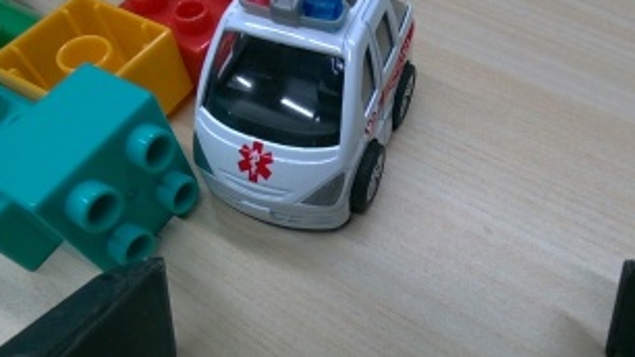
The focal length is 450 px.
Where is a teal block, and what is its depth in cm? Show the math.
Location: (88, 160)
Endpoints: (49, 228), (148, 92)
Size in pixels = sqrt((148 - 49)^2 + (228 - 92)^2) = 168 px
Actual size: about 3.2 cm
Distance from the camera = focal length * actual size / size in pixels = 450 * 3.2 / 168 = 8.6 cm
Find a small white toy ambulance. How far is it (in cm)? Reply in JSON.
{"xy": [308, 81], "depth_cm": 9.3}
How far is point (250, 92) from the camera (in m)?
0.095
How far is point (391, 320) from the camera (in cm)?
10.0
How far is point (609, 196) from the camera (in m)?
0.115
